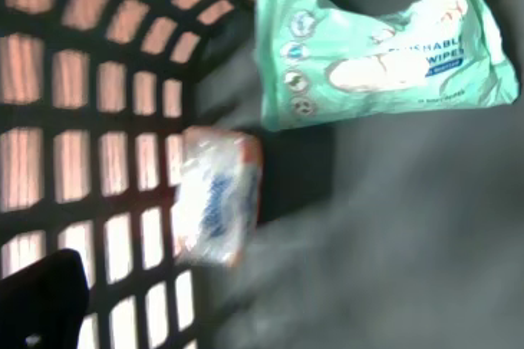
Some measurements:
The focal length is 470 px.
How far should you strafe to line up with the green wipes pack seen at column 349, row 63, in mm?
right 20
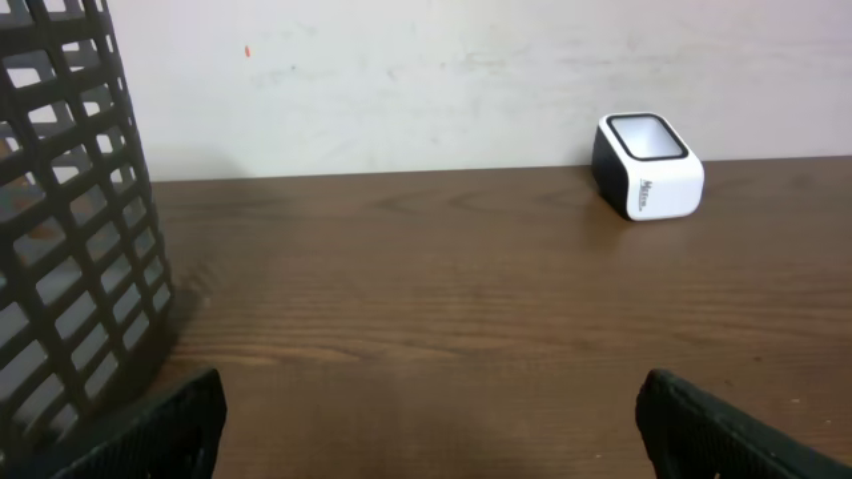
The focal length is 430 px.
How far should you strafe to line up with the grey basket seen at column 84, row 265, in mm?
left 181
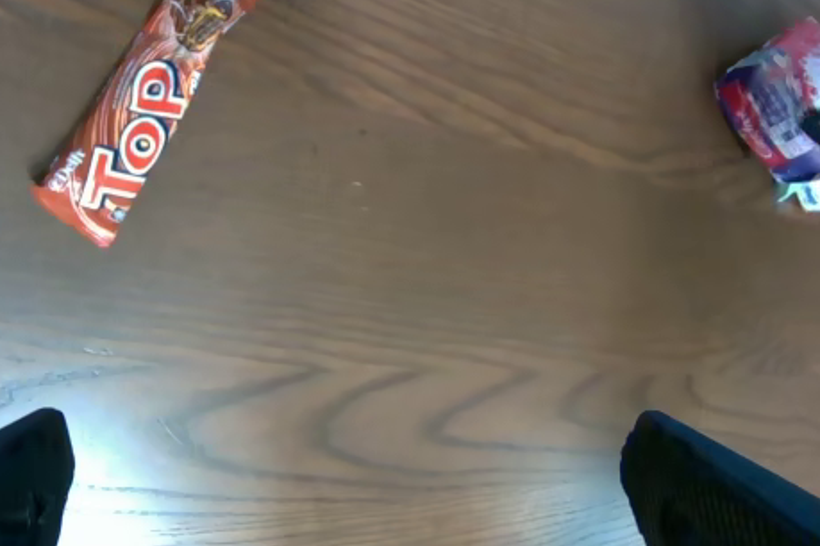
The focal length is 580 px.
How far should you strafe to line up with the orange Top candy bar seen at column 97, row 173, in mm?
left 130
